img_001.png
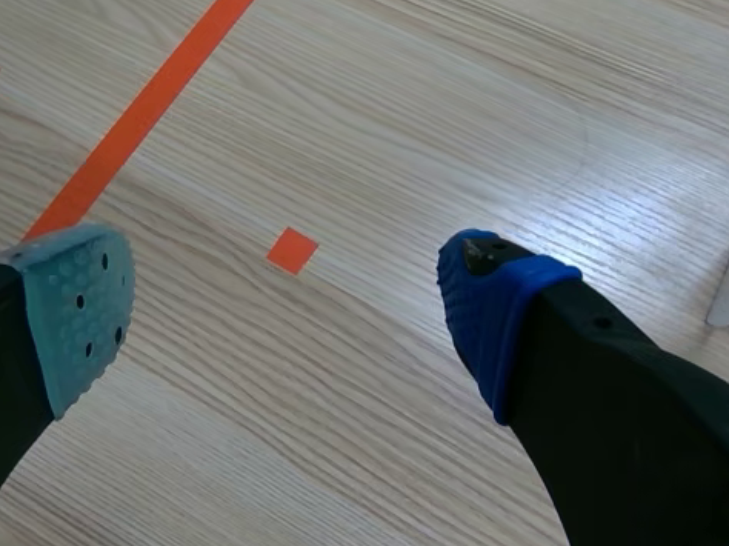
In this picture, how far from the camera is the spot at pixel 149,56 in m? 0.345
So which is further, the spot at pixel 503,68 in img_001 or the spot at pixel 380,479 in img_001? spot at pixel 503,68 in img_001
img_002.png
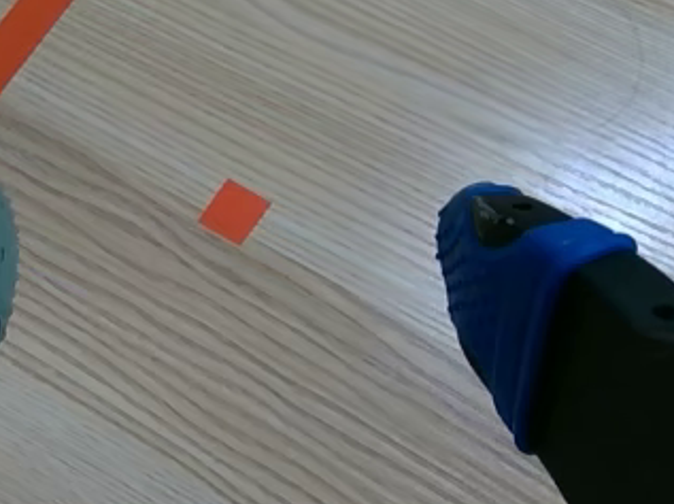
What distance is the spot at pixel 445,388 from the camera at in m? 0.295
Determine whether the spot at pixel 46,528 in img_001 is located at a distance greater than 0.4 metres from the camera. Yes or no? No.
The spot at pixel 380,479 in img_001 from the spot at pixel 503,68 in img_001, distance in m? 0.235
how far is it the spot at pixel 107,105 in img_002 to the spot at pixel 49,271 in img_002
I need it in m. 0.069
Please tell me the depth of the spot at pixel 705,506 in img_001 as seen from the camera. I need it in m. 0.070
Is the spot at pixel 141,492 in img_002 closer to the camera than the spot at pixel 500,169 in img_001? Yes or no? Yes.
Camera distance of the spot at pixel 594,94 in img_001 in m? 0.342
